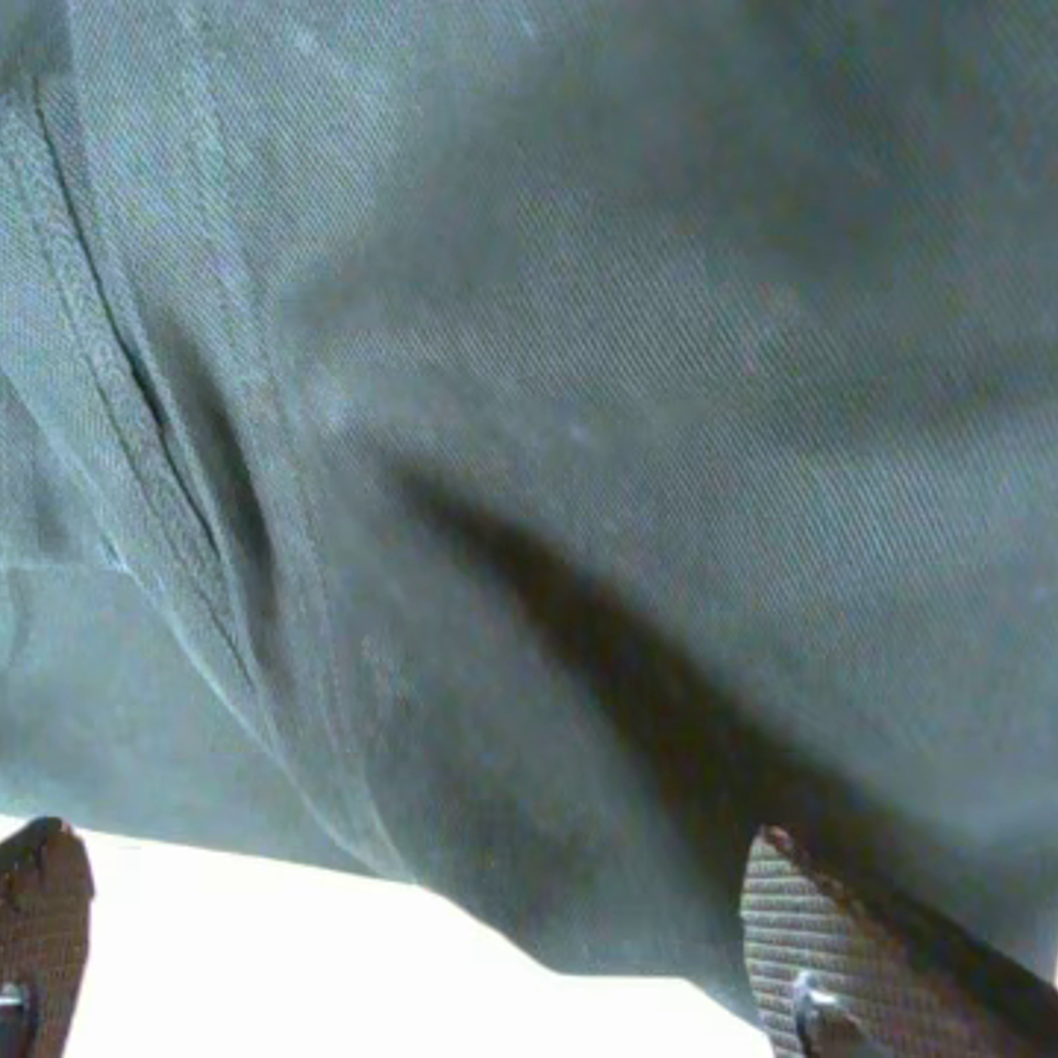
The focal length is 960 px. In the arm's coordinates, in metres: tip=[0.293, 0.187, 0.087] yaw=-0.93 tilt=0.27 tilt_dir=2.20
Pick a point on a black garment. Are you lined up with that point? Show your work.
Black garment: pixel (454, 445)
Spot straight below the gripper: (529, 570)
Gap right in the image: about -0.013 m
Gap up in the image: about 0.021 m
Image right, in the arm's axes = (cos(yaw), sin(yaw)) = (cos(-0.93), sin(-0.93)) = (0.598, -0.802)
Image up, in the arm's axes = (-sin(yaw), cos(yaw)) = (0.802, 0.598)
Move = gap right * image right + gap up * image up = -0.013 * (0.598, -0.802) + 0.021 * (0.802, 0.598) = (0.009, 0.023) m
Goal = tip + move = (0.293, 0.187) + (0.009, 0.023) = (0.302, 0.210) m
Length of the move = sqrt(0.009^2 + 0.023^2) = 0.025 m
Lined up (within 0.02 m)? 0.025 >= 0.02, so no
